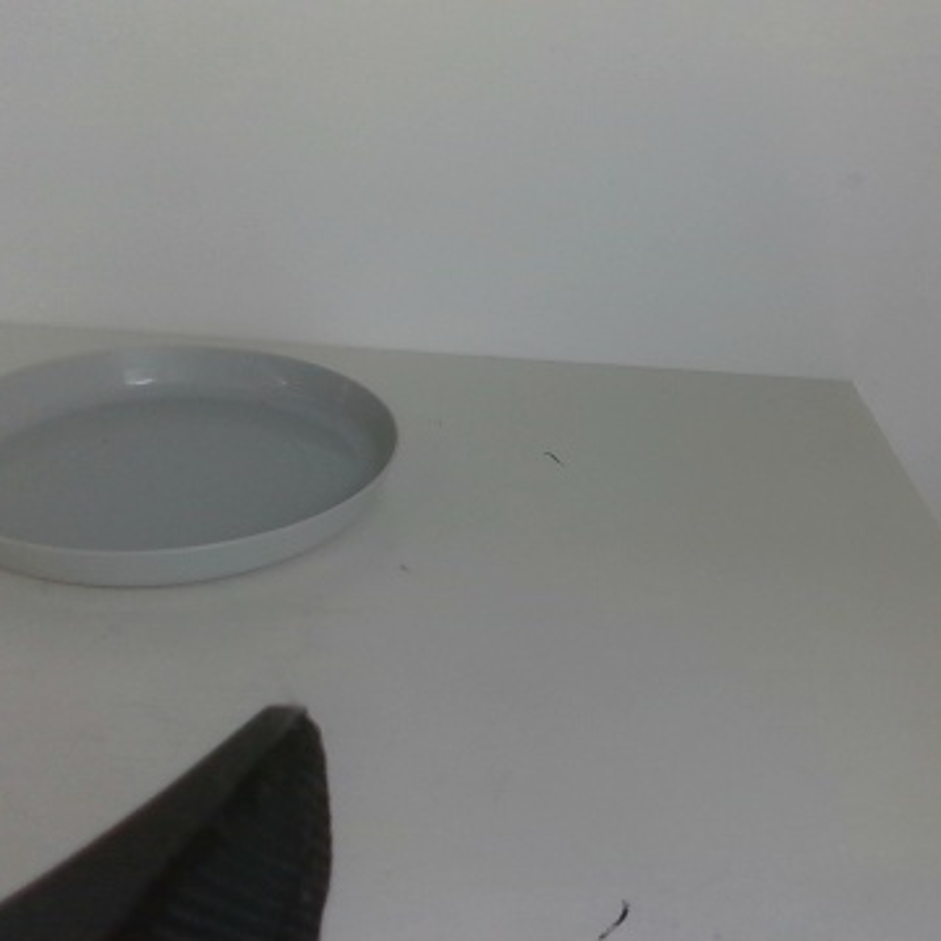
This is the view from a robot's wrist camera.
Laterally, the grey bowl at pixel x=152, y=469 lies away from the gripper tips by 0.194 m left.
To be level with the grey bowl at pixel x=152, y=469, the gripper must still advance 0.365 m.
